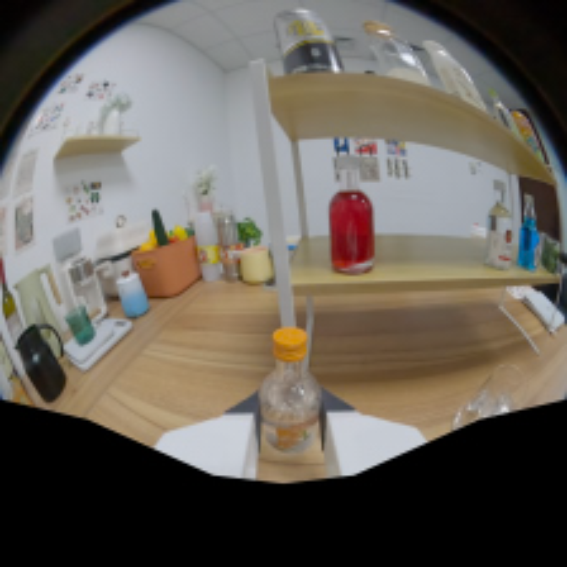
Seen from the camera, which is farther off, the yellow cup at pixel (256, 264) or the red round bottle at pixel (350, 231)? The yellow cup
What's the distance to the orange basket at pixel (168, 267) from the camera position? Approximately 21.7 in
For the point at (175, 145) and the point at (143, 178), how much farther from the camera is the first? Approximately 7.9 in
How far off is the wooden counter at pixel (380, 342) from whoever took this picture? Approximately 12.8 in
Give me the depth of the point at (340, 256). Approximately 6.9 in
Looking at this photo, what's the depth of the point at (436, 135)? Approximately 7.4 in
depth check: the point at (342, 423) vs the point at (368, 386), which is farther The point at (368, 386)
distance from camera to the point at (332, 454)? Approximately 2.6 in
